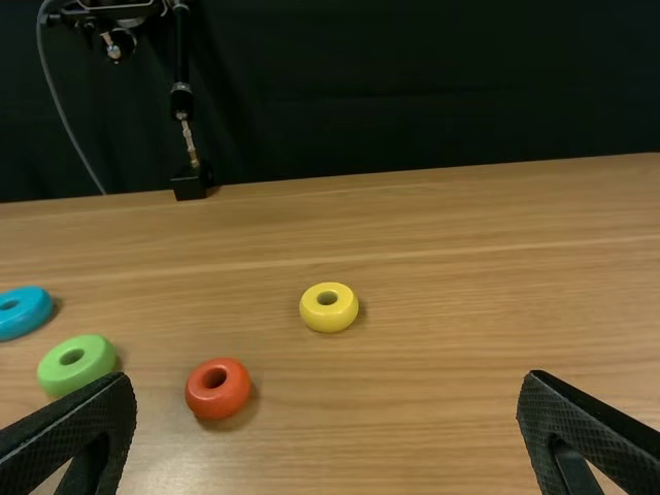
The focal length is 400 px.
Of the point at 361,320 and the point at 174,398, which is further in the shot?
the point at 361,320

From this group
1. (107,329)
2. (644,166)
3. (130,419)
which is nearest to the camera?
(130,419)

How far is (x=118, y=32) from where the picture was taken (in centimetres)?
47.3

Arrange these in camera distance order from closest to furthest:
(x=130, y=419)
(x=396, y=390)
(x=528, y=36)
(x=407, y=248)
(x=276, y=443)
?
(x=130, y=419)
(x=276, y=443)
(x=396, y=390)
(x=407, y=248)
(x=528, y=36)

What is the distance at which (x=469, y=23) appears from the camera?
585mm

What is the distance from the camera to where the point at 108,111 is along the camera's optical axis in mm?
672

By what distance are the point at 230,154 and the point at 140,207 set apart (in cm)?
19.7

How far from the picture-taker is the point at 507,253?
39.7 cm

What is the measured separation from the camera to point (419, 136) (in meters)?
0.68

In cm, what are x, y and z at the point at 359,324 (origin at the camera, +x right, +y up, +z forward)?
(3.0, -6.2, 33.3)

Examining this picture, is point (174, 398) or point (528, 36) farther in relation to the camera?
point (528, 36)

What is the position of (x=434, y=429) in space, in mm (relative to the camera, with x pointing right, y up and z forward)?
(69, -112, 246)

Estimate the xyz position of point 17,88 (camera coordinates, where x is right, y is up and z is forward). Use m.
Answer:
(-0.510, 0.269, 0.658)

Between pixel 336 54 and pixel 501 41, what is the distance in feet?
0.81

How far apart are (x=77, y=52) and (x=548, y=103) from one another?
0.75 metres

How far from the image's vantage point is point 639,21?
572mm

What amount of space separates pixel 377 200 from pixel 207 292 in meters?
0.25

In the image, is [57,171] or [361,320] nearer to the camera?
[361,320]

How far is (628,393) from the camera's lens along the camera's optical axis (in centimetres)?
25.3

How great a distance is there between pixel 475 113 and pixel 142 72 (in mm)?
543

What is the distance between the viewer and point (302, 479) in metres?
0.23

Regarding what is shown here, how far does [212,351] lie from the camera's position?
32.3 cm

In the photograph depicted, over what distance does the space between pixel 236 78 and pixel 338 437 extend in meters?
0.58
